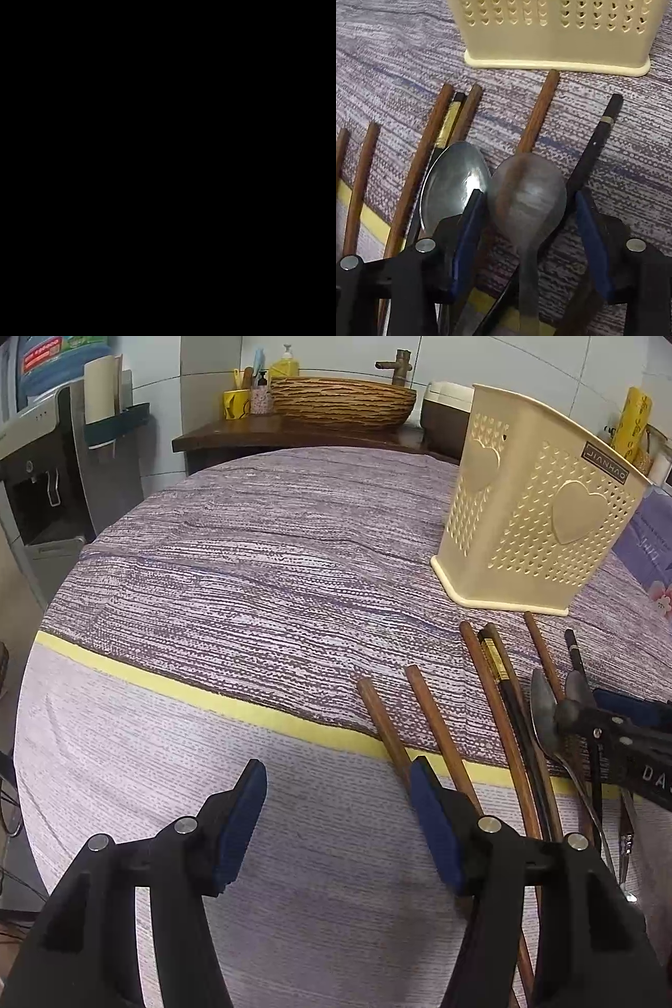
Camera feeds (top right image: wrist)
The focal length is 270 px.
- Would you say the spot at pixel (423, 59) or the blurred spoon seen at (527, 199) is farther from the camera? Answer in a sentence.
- Of the spot at pixel (423, 59) and the blurred spoon seen at (527, 199), the more remote from the camera is the spot at pixel (423, 59).
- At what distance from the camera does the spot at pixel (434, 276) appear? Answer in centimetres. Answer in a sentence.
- Relative to the camera, the spot at pixel (434, 276) sits at a depth of 7 centimetres.
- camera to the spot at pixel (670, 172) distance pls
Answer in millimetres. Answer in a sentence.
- Along the camera's viewing axis, the spot at pixel (670, 172) is 124 millimetres out.
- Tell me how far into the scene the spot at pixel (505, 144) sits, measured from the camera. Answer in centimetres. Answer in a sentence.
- The spot at pixel (505, 144) has a depth from the camera of 15 centimetres.
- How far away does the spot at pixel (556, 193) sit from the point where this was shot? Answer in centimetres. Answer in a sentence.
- The range from the camera to the spot at pixel (556, 193) is 11 centimetres.
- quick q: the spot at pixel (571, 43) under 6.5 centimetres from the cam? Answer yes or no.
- no
